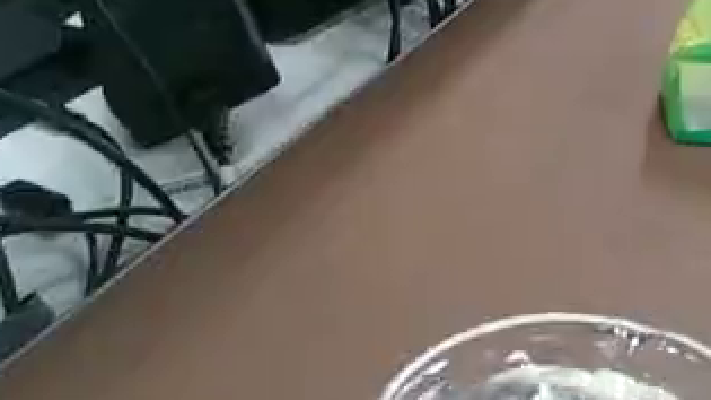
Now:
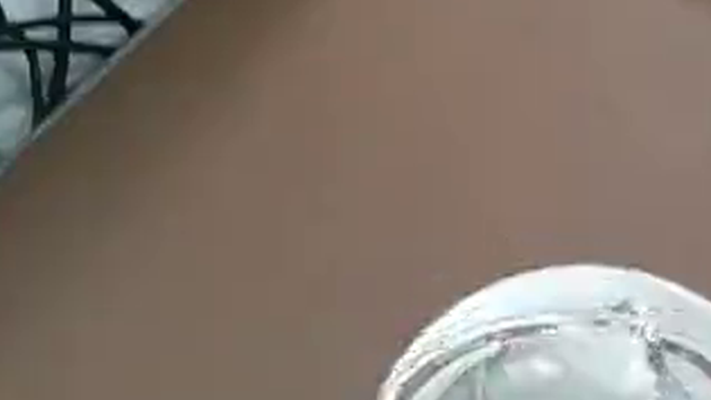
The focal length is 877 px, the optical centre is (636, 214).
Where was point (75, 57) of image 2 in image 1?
[128, 241]
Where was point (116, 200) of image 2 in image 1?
[151, 349]
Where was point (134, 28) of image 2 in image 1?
[180, 220]
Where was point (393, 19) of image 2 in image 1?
[400, 209]
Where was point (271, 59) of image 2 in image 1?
[294, 241]
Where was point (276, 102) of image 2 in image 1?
[296, 273]
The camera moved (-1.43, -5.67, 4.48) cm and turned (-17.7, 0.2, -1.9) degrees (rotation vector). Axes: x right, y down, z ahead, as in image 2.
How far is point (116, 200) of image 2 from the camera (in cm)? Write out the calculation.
Match in image 1: (151, 349)
Lens distortion: small
Corrected for the turn = (151, 349) rotated by (17.7, -0.2, 1.9) degrees = (146, 60)
Shift in y = 60 − 200 = -140 px
Pixels from centre = 60 − 214 = -154 px
Depth = (focal length × move down − pixels from centre × move ahead) / shift = (877 × (-5.67) − (-154) × 4.48) / (-140) = (-4972.59 − (-689.92)) / (-140) = -4282.67 / (-140) = 30.6 cm
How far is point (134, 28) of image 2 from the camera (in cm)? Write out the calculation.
Match in image 1: (180, 220)
Lens distortion: small
Corrected for the turn = (180, 220) rotated by (17.7, -0.2, 1.9) degrees = (158, -76)
Shift in y = -76 − 28 = -104 px
Pixels from centre = -76 − 214 = -290 px
Depth = (focal length × move down − pixels from centre × move ahead) / shift = (877 × (-5.67) − (-290) × 4.48) / (-104) = (-4972.59 − (-1299.2)) / (-104) = -3673.39 / (-104) = 35.3 cm
